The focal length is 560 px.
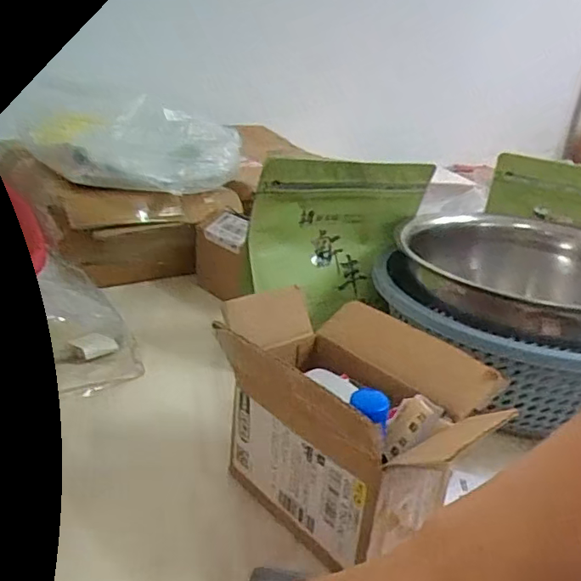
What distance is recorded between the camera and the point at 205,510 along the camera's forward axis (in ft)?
1.407

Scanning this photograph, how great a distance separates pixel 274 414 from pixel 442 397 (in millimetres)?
118

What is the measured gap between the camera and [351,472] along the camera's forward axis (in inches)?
13.28

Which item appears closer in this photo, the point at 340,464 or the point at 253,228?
the point at 340,464

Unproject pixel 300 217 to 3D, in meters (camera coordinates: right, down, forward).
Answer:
(0.010, -0.077, 0.591)

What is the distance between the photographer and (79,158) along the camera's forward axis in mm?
692

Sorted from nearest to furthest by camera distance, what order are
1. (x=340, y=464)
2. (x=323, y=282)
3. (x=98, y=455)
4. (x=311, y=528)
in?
(x=340, y=464) < (x=311, y=528) < (x=98, y=455) < (x=323, y=282)

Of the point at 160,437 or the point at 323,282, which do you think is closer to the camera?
the point at 160,437

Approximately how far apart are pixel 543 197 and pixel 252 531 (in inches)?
22.16

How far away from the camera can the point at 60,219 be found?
2.194ft

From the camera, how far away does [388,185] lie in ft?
2.030

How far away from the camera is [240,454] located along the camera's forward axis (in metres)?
0.431

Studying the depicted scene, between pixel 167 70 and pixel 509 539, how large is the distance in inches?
28.61

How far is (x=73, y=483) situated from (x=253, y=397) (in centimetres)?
16.7

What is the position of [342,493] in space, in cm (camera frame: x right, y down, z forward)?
(3.3, 12.7, 34.8)

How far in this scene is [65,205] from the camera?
68.6 cm

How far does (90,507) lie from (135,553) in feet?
0.192

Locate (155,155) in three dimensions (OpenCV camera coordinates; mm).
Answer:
(-168, -167, 693)

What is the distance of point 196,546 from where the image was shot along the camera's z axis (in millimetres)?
395

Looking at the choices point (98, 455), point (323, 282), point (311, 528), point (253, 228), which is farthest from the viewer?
point (323, 282)

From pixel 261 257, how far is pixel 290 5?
0.990ft

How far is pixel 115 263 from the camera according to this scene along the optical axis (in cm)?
72.9

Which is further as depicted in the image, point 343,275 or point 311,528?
point 343,275
